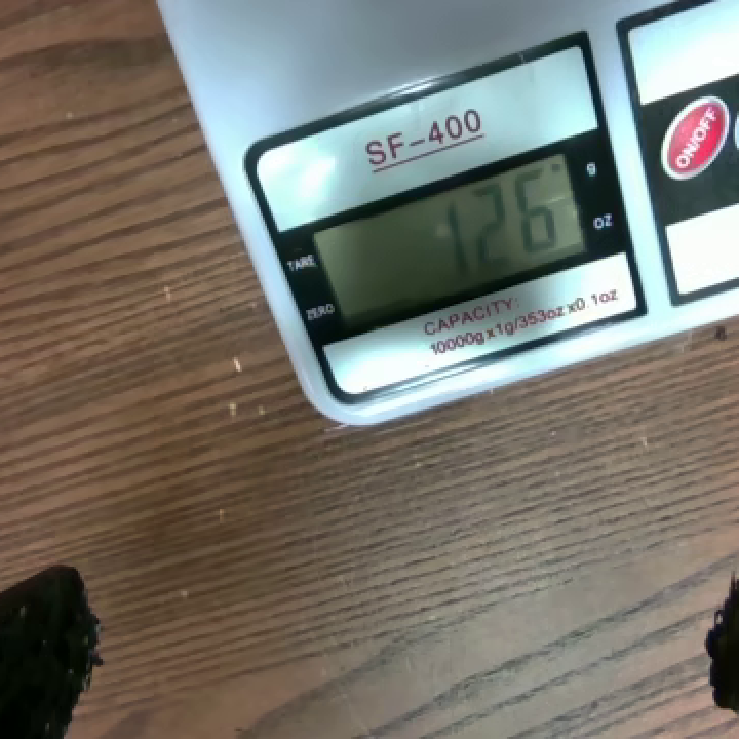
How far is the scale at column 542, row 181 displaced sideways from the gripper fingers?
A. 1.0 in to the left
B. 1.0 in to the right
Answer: B. 1.0 in to the right
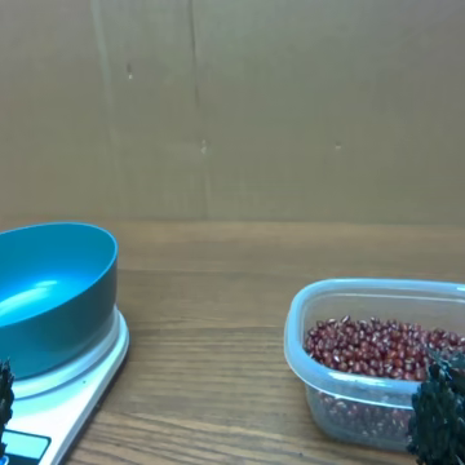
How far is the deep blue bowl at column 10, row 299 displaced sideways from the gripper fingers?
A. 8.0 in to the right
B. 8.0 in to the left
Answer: B. 8.0 in to the left
